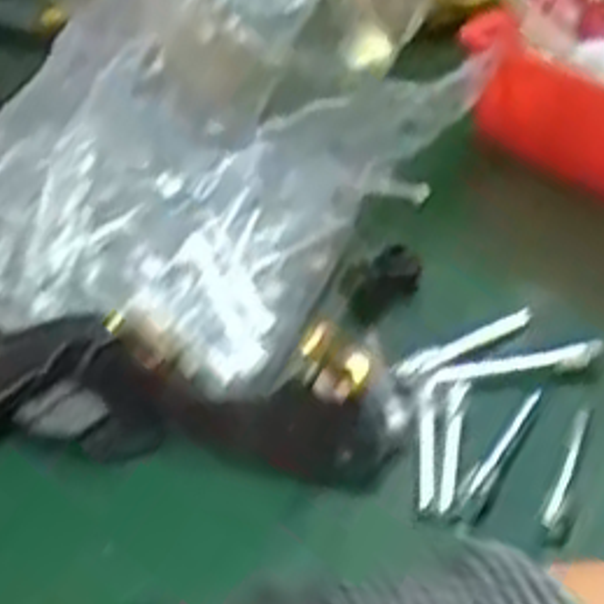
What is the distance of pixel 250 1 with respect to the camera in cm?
53.3

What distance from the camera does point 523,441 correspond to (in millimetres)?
460

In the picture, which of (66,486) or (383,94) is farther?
(383,94)

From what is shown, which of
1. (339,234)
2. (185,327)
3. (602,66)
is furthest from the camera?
(602,66)

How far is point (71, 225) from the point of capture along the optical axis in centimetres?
51.3

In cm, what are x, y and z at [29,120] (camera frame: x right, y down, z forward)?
(-10.5, -7.0, 56.4)

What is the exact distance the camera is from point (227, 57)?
52.1 centimetres

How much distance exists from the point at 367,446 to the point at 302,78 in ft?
0.706

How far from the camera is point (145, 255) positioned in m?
0.510

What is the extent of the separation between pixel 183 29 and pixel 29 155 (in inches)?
3.20

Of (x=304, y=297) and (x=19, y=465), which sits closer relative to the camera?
(x=19, y=465)

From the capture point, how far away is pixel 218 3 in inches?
20.70

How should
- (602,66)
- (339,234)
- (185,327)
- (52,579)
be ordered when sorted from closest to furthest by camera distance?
(52,579)
(185,327)
(339,234)
(602,66)

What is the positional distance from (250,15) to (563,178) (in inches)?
5.75

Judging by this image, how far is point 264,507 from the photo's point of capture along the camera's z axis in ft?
1.464

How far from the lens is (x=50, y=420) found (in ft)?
1.568

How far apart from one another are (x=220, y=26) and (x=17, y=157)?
9.9 centimetres

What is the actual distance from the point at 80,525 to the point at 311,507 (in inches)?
2.80

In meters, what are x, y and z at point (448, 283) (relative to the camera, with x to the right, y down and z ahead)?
(0.059, -0.007, 0.574)

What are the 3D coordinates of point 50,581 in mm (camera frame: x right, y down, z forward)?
(-75, 83, 436)

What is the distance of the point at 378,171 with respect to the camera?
0.576 metres

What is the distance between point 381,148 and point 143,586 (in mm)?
220

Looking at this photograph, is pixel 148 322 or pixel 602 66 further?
pixel 602 66
